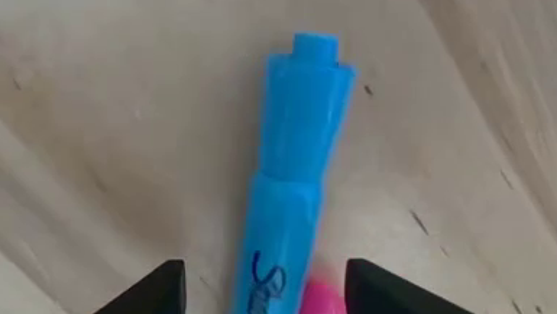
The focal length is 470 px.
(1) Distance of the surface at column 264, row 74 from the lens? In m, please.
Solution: Roughly 0.102 m
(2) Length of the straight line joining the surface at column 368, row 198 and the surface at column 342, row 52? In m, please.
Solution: Roughly 0.035 m
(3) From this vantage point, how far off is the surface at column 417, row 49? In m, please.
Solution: Roughly 0.106 m
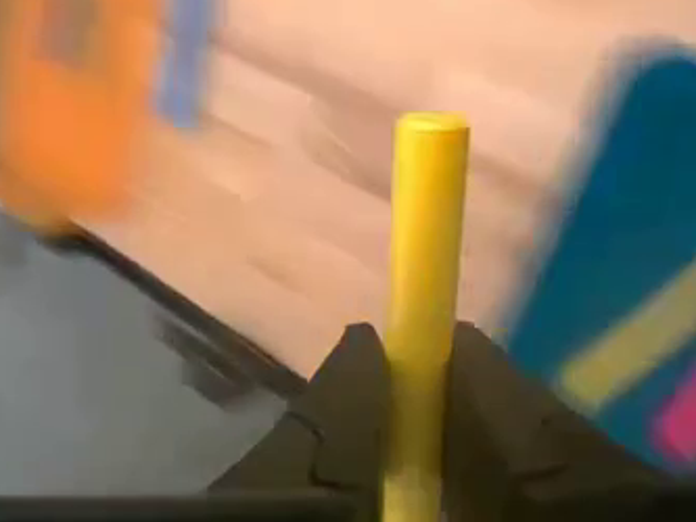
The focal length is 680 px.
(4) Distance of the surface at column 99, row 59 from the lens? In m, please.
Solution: Roughly 0.590 m
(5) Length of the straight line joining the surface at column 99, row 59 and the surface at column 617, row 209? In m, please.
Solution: Roughly 0.455 m
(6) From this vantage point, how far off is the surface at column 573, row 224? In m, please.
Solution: Roughly 0.384 m
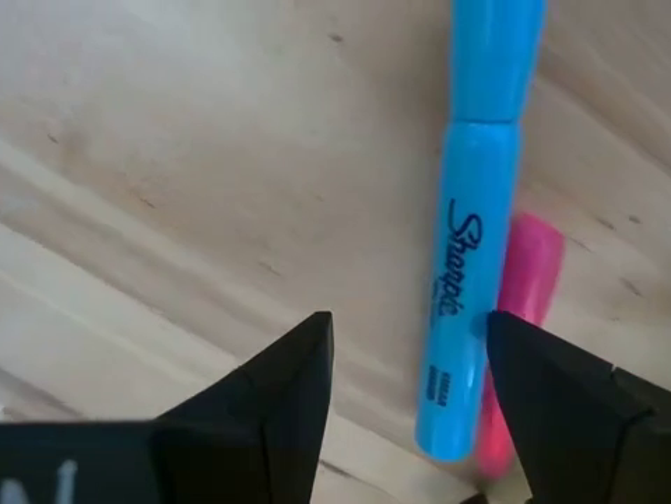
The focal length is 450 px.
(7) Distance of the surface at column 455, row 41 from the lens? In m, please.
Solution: Roughly 0.091 m
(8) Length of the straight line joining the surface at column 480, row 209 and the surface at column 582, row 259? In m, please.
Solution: Roughly 0.038 m
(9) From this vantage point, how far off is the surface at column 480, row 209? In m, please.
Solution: Roughly 0.098 m
